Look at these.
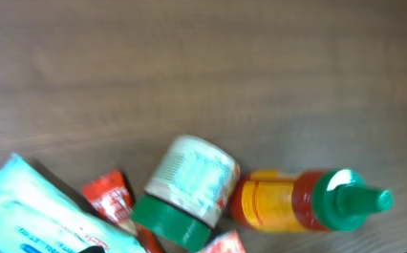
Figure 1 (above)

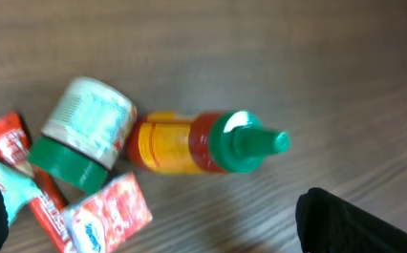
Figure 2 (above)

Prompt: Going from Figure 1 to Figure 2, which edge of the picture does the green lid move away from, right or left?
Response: right

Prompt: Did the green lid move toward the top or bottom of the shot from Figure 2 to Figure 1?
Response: bottom

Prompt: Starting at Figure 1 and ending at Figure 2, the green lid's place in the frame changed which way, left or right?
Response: left

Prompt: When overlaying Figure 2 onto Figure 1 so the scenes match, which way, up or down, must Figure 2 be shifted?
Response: down

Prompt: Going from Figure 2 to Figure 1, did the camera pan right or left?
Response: left

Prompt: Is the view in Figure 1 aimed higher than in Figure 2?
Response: yes

